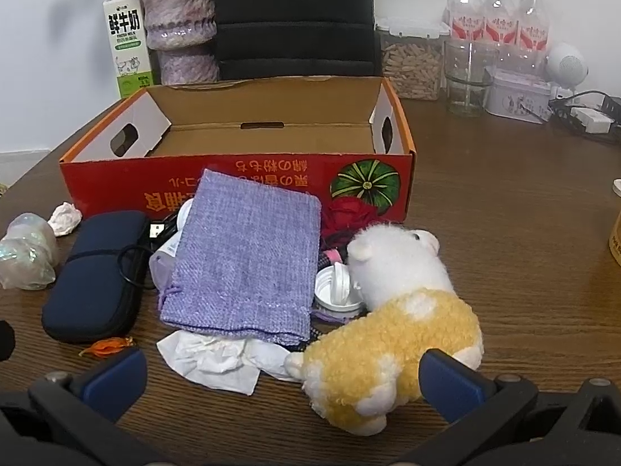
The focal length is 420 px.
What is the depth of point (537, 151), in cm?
47.9
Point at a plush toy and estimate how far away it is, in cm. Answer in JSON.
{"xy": [360, 370], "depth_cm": 19.4}
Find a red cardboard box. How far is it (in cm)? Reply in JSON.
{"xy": [325, 137], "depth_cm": 51.5}
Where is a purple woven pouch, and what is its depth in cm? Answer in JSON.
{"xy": [247, 251], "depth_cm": 28.2}
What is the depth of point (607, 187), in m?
0.409
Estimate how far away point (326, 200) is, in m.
0.355
